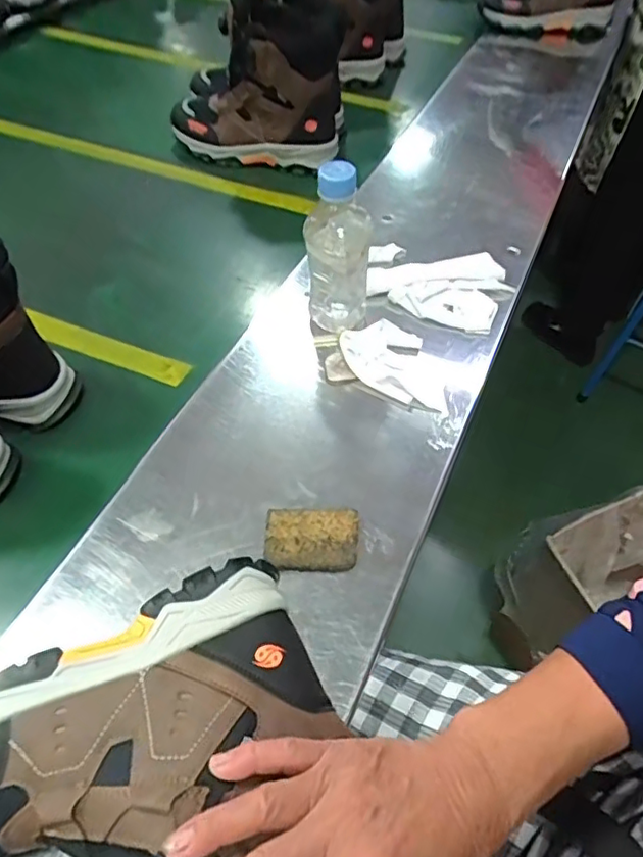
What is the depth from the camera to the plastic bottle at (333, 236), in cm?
55.9
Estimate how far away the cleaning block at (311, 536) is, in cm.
45.9
